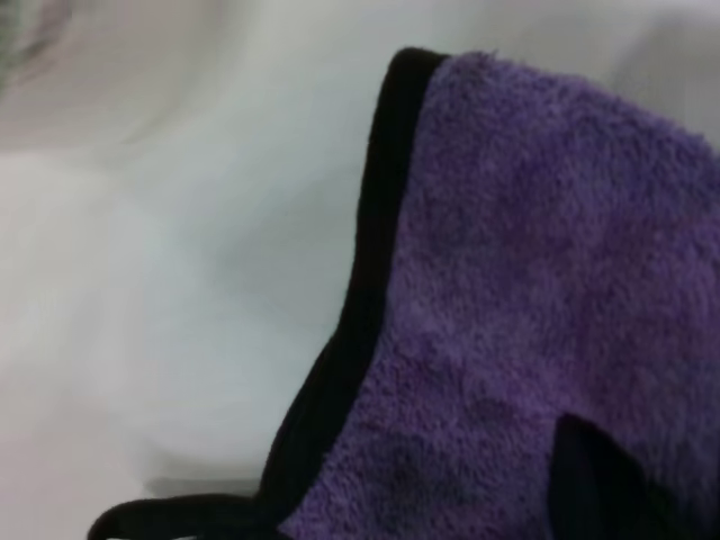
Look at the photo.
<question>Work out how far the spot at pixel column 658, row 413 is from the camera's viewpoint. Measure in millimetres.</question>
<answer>Around 122 millimeters</answer>
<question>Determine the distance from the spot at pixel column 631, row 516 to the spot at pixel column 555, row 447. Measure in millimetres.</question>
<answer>Around 30 millimeters</answer>
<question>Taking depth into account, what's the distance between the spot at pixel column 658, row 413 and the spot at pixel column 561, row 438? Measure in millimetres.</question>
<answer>Around 18 millimeters</answer>
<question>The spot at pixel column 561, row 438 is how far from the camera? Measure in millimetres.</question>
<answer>Around 119 millimeters</answer>
